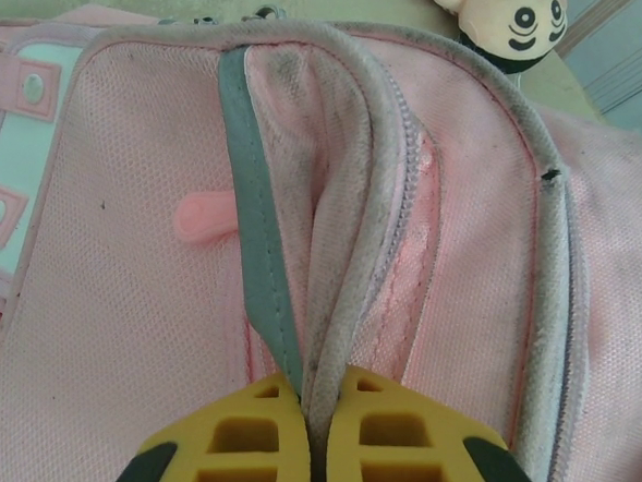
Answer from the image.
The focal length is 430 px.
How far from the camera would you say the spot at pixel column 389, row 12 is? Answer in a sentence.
It's about 19 inches away.
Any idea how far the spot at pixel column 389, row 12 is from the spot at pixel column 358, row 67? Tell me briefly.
Close to 19 inches.
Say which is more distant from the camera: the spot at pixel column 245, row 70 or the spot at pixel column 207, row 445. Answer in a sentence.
That would be the spot at pixel column 245, row 70.
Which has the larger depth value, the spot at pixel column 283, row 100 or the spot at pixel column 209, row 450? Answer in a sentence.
The spot at pixel column 283, row 100 is further.
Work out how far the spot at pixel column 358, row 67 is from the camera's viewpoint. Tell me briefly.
Estimated at 3 inches.
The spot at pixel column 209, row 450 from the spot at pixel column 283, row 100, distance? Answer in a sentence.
They're about 3 inches apart.
